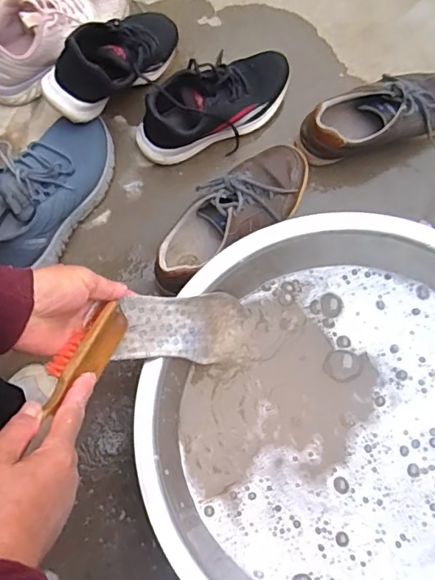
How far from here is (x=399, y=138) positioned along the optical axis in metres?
0.742

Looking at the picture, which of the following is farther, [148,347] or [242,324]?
[242,324]

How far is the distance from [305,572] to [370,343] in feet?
0.880

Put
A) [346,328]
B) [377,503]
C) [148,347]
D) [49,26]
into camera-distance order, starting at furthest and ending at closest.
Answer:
[49,26]
[346,328]
[377,503]
[148,347]

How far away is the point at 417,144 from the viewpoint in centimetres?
76.4

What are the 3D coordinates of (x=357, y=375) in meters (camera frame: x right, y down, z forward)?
(0.170, 0.104, 0.632)

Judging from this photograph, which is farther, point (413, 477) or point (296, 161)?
point (296, 161)

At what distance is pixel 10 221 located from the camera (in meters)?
0.683

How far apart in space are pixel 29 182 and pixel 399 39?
0.623 meters

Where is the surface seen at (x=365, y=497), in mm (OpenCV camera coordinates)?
(167, 234, 590)

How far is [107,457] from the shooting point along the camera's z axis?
0.645 meters

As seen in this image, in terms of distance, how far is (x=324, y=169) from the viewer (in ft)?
2.518

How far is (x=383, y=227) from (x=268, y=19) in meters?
0.458

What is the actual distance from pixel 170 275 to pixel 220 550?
0.314 m

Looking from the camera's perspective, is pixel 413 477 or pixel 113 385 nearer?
pixel 413 477

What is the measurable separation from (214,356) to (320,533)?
228 mm

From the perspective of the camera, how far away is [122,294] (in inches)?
19.20

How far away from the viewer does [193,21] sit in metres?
0.844

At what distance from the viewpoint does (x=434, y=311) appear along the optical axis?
64.4 centimetres

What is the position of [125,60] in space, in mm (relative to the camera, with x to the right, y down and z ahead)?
(-123, -307, 696)

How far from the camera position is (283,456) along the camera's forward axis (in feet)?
1.993

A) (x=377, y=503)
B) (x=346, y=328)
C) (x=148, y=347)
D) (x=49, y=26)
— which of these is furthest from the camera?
(x=49, y=26)

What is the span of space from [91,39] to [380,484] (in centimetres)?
66.4
